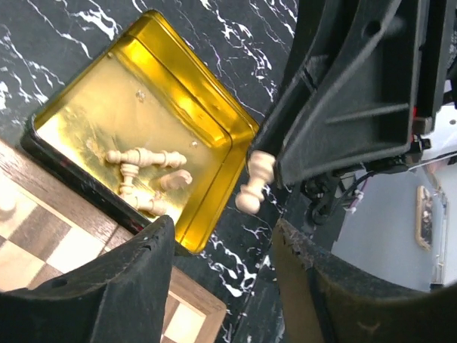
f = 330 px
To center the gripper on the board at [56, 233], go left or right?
left
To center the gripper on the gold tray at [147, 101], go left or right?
left
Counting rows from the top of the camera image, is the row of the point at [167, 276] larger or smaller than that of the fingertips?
larger
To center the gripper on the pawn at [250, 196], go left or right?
right
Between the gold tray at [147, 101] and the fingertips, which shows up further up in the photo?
the gold tray at [147, 101]
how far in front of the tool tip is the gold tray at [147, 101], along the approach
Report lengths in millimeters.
198 mm
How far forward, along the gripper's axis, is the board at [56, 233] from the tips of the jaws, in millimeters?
43 mm
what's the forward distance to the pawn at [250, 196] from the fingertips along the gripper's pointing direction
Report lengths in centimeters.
1.1 cm
